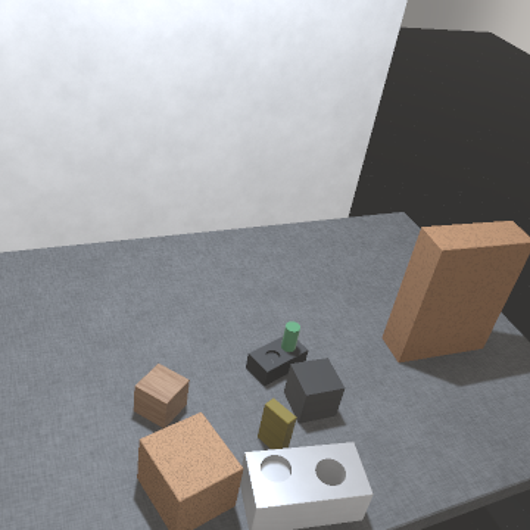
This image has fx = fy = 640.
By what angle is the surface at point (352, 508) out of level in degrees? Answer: approx. 90°
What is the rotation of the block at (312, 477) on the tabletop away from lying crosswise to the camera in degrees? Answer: approx. 12°
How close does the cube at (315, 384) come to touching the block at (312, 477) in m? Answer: approx. 0.069 m
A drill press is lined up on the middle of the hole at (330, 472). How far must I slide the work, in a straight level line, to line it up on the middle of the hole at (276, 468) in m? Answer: approx. 0.059 m
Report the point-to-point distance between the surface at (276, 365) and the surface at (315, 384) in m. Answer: approx. 0.071 m
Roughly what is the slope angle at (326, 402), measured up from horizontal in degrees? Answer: approx. 90°
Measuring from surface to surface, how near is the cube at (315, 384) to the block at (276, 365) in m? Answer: approx. 0.021 m
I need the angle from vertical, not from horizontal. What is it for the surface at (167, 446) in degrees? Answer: approx. 90°
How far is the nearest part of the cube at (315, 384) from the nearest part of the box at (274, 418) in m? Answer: approx. 0.040 m
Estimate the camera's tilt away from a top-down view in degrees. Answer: approx. 53°
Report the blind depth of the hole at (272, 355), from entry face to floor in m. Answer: approx. 0.005 m
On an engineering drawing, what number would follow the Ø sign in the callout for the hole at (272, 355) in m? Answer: approx. 0.020 m
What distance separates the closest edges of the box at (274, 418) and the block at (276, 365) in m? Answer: approx. 0.071 m
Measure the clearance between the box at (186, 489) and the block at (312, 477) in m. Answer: approx. 0.009 m
